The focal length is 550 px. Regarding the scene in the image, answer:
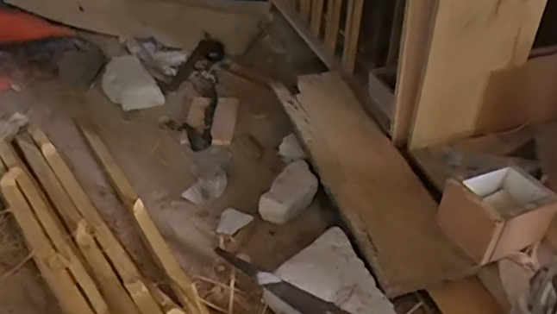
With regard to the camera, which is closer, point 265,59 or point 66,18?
point 265,59

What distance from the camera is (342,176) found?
1101 mm

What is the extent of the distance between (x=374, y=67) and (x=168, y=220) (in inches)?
22.78

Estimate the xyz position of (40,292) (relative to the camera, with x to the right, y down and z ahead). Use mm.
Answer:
(-437, 247, 1010)

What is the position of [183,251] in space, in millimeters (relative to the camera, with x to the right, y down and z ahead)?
(-190, 189, 1103)

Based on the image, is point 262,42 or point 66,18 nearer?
point 262,42

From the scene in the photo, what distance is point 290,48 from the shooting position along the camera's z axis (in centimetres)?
159.8

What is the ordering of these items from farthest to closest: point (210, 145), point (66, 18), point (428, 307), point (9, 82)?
point (66, 18) → point (9, 82) → point (210, 145) → point (428, 307)

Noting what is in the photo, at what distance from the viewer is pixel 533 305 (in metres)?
0.446

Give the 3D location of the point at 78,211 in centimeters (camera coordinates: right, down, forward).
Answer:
(-41.2, 11.3, 113.4)

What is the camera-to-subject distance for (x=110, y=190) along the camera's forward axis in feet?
3.978

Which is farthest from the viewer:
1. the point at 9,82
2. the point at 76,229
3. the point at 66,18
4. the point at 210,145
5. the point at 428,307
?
the point at 66,18

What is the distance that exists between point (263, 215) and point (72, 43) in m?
0.938

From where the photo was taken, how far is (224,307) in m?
0.990

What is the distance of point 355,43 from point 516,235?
2.069ft

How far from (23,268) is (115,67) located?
603mm

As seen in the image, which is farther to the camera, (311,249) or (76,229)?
(76,229)

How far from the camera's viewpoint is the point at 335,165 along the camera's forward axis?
113.0 cm

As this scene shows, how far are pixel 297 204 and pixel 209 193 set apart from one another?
21.7 centimetres

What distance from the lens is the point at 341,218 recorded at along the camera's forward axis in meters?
1.066

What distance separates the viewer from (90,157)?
4.234 ft

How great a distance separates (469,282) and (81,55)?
1252 mm

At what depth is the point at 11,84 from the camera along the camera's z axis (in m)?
1.531
